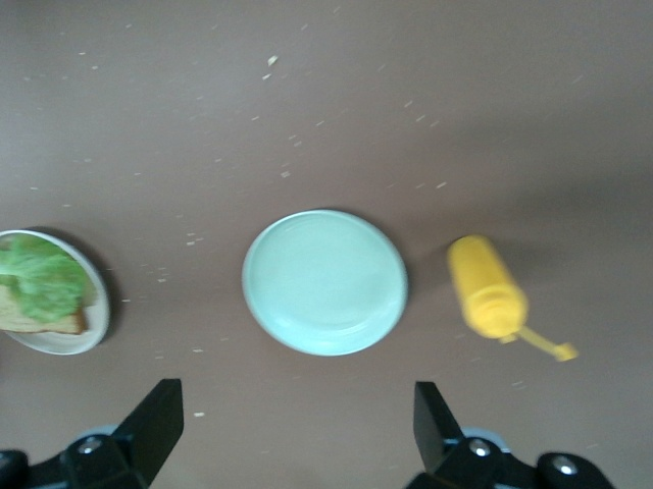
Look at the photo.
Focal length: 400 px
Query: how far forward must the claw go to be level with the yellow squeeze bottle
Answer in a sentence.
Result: The fingertips would draw level with the yellow squeeze bottle after a forward move of 16.8 centimetres.
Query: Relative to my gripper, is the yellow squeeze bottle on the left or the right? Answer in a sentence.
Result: In the photo, the yellow squeeze bottle is found to the right of the gripper.
